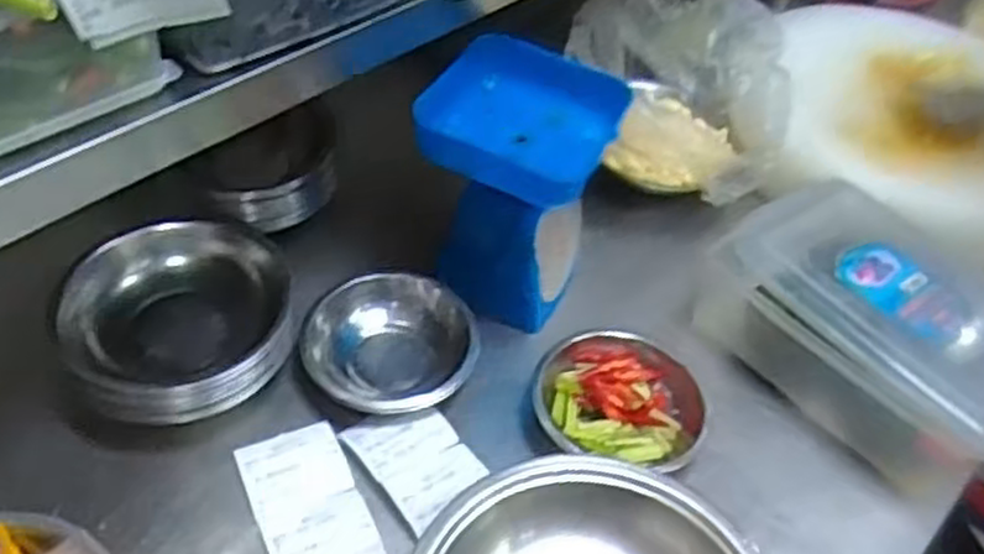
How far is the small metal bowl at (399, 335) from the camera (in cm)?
77.1
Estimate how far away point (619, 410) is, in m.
0.74
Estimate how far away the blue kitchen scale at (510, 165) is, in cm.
81.1
